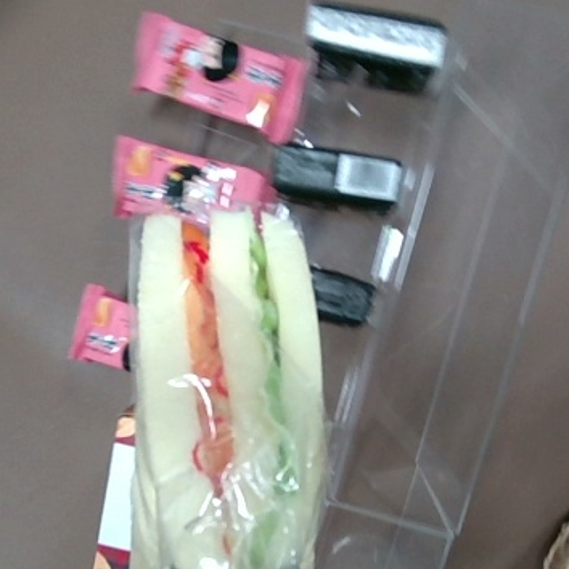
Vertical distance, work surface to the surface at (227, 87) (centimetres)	6.6
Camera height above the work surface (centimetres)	50.2
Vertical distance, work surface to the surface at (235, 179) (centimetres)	6.7
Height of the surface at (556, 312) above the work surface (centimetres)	0.0
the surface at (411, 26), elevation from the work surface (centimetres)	14.1
